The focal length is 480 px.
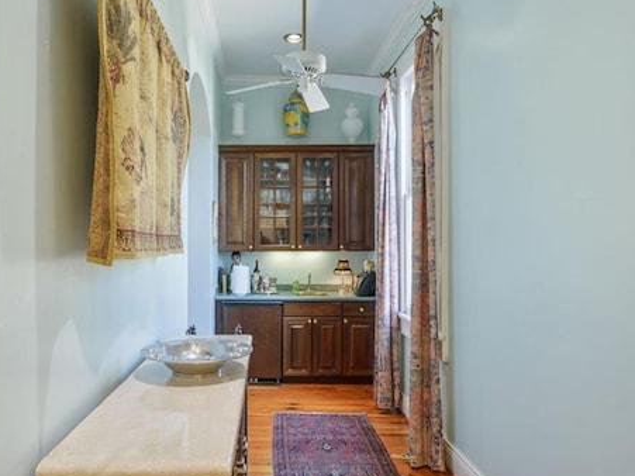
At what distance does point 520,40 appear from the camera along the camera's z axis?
214 cm

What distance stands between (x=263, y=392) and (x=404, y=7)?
3271 mm

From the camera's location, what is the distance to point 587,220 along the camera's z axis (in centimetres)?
170

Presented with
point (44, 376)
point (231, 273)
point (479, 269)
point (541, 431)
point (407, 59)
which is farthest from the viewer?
point (231, 273)

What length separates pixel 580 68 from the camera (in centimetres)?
174

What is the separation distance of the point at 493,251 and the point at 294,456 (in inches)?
66.5

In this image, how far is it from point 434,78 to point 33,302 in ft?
8.40

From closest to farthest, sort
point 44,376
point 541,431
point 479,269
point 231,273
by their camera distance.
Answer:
1. point 44,376
2. point 541,431
3. point 479,269
4. point 231,273

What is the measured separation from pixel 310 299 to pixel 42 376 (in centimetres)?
360

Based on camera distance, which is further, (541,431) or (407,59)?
(407,59)

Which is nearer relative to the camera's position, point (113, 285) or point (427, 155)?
point (113, 285)

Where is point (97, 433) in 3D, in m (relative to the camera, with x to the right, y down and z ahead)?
(-0.51, 0.45, 1.06)

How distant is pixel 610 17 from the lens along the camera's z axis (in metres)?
1.61

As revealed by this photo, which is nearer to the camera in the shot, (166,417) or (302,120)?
(166,417)

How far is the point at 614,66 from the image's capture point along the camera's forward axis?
1590 mm

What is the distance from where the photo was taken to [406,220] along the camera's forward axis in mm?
3880

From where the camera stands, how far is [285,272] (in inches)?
204

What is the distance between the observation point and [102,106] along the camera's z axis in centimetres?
112

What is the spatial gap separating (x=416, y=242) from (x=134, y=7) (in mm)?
2138

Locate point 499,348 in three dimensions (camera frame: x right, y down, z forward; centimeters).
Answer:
(83, 51, 229)

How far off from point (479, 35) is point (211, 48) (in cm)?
235

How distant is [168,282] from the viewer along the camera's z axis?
2387mm

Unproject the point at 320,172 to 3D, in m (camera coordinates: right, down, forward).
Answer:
(0.02, -0.66, 4.93)
